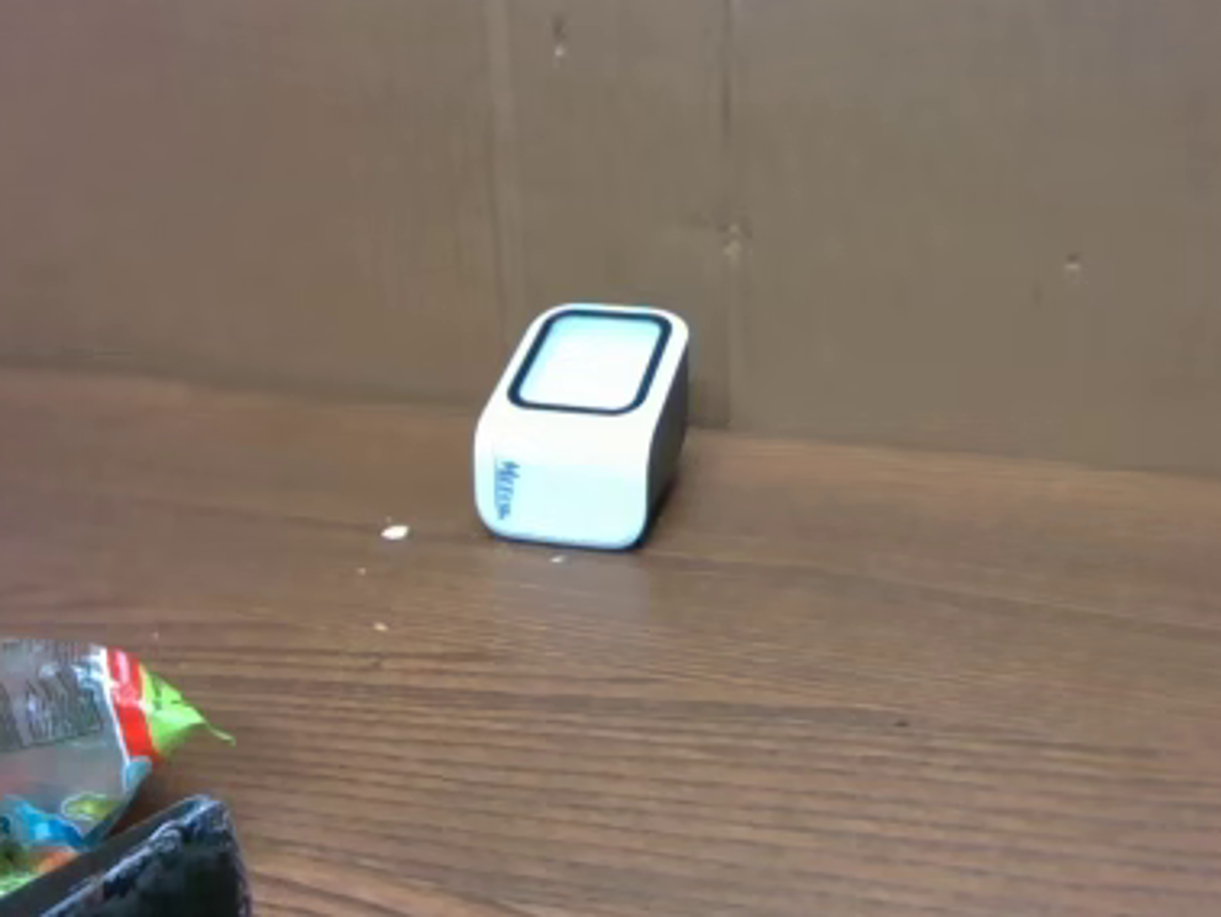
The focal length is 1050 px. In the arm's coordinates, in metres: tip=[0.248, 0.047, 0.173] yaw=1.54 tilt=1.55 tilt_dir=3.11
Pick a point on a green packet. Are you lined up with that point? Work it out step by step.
Green packet: pixel (1, 763)
Going straight down, the gripper lands: below the image
Gap right in the image ≈ -0.220 m
Gap up in the image ≈ 0.166 m
Image right, in the arm's axes = (cos(yaw), sin(yaw)) = (cos(1.54), sin(1.54)) = (0.031, 1.000)
Image up, in the arm's axes = (-sin(yaw), cos(yaw)) = (-1.000, 0.031)
Move = gap right × image right + gap up × image up = -0.220 × (0.031, 1.000) + 0.166 × (-1.000, 0.031) = (-0.173, -0.215) m
New position = tip + move = (0.248, 0.047) + (-0.173, -0.215) = (0.075, -0.168) m
Length of the move = √((-0.173)² + (-0.215)²) = 0.276 m
Lined up (within 0.02 m)? 0.276 ≥ 0.02, so no
